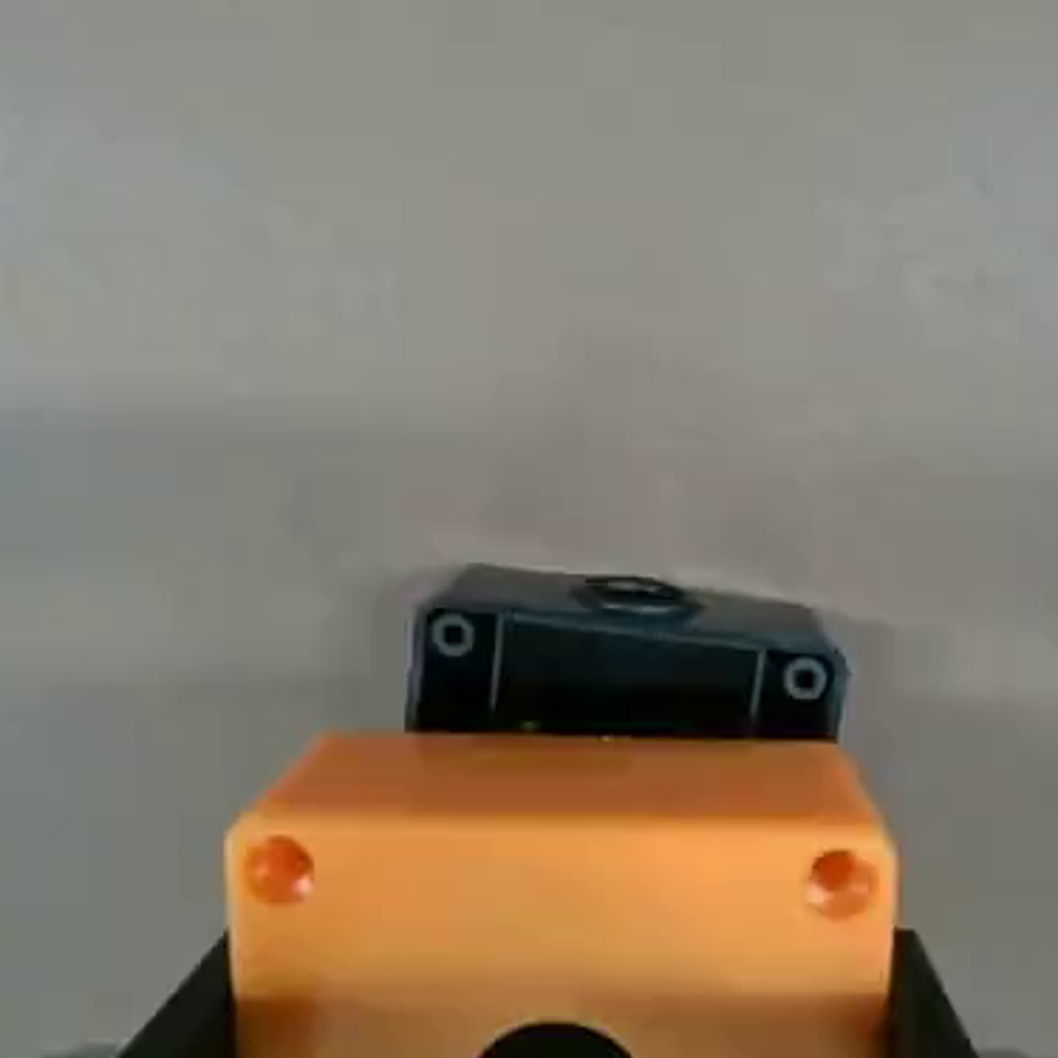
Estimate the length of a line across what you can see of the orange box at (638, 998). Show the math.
Real size ≈ 7.4 cm
Edges: (239, 998), (884, 998)
Size in pixels = 884 - 239 = 645 px
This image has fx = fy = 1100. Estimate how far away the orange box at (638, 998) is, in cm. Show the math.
Depth = focal length * real size / size in pixels = 1100 * 7.4 / 645 = 12.6 cm
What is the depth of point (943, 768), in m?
0.21
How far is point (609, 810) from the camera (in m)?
0.13
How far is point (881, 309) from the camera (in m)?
0.20
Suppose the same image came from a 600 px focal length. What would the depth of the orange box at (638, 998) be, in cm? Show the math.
Depth = focal length * real size / size in pixels = 600 * 7.4 / 645 = 6.9 cm
